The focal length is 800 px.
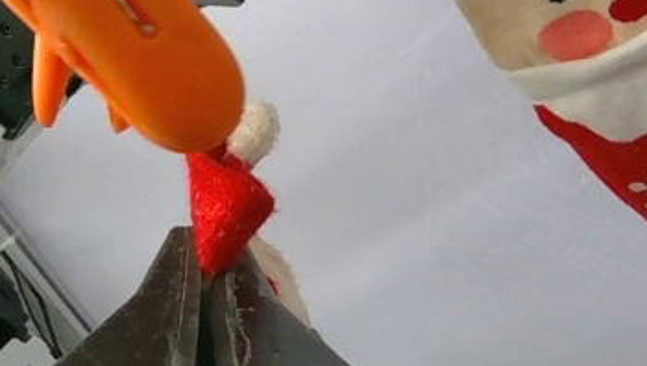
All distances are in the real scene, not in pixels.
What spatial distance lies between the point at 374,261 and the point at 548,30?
1.882 feet

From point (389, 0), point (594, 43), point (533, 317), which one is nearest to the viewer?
point (594, 43)

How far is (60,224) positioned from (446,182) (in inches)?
15.64

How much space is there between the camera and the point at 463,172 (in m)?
0.703

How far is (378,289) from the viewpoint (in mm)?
769

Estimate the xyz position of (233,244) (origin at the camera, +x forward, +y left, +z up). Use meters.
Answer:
(0.116, 0.013, -0.009)

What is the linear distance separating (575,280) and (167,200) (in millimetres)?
375

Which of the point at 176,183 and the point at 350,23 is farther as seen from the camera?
the point at 176,183

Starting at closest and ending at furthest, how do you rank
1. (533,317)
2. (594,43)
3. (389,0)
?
(594,43), (389,0), (533,317)

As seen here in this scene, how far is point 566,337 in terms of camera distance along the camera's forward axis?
29.29 inches

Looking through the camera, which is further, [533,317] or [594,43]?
[533,317]

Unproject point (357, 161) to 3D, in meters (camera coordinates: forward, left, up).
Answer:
(0.719, -0.028, 0.020)

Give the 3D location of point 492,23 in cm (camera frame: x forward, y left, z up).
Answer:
(20.1, -4.1, 3.9)

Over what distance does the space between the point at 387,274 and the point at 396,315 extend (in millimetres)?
44

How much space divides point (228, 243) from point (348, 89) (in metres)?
0.587

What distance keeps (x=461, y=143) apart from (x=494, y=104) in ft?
0.143

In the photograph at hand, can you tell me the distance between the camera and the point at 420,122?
69.3 cm

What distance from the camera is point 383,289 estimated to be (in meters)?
0.767

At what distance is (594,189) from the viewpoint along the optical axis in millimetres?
685

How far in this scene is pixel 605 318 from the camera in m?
0.728

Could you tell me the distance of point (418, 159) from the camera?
707 mm

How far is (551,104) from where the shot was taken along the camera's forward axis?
0.203 m

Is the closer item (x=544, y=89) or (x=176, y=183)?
(x=544, y=89)
